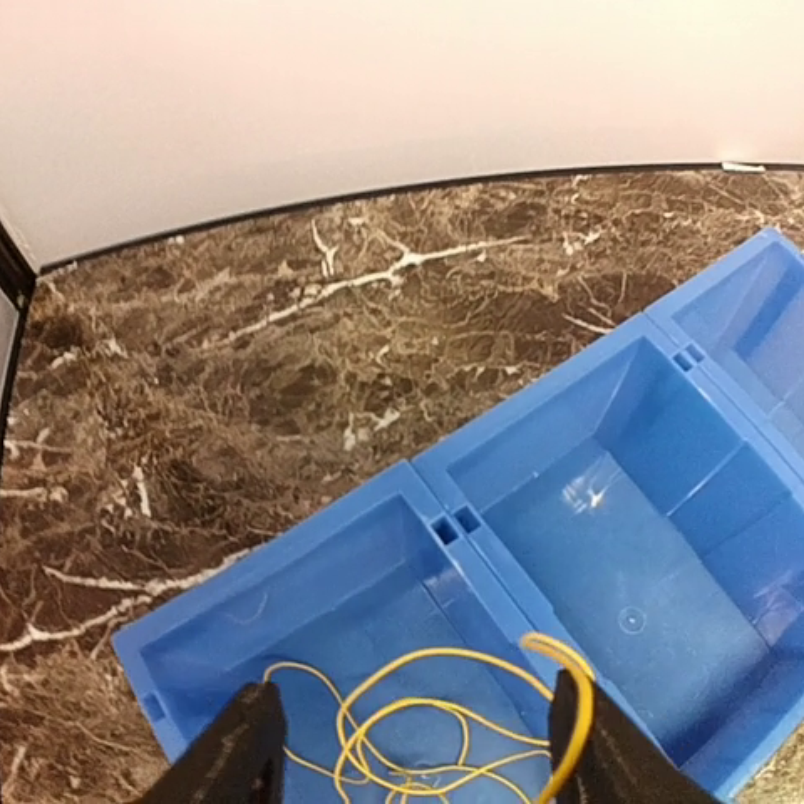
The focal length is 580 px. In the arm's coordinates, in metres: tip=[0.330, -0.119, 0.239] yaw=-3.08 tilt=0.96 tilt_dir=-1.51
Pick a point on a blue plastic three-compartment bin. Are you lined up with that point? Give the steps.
Blue plastic three-compartment bin: at (704, 503)
Spot straight below the gripper: (416, 712)
Error right in the image ≈ 0.168 m
Error up in the image ≈ 0.102 m
Image right, in the arm's axes = (cos(yaw), sin(yaw)) = (cos(-3.08), sin(-3.08)) = (-0.998, -0.062)
Image up, in the arm's axes = (-sin(yaw), cos(yaw)) = (0.062, -0.998)
Move = error right * image right + error up * image up = 0.168 * (-0.998, -0.062) + 0.102 * (0.062, -0.998) = (-0.161, -0.112) m
Target = tip + move = (0.330, -0.119) + (-0.161, -0.112) = (0.169, -0.231) m
Distance to move = sqrt((-0.161)^2 + (-0.112)^2) = 0.196 m
Lined up (within 0.02 m)? 0.196 >= 0.02, so no
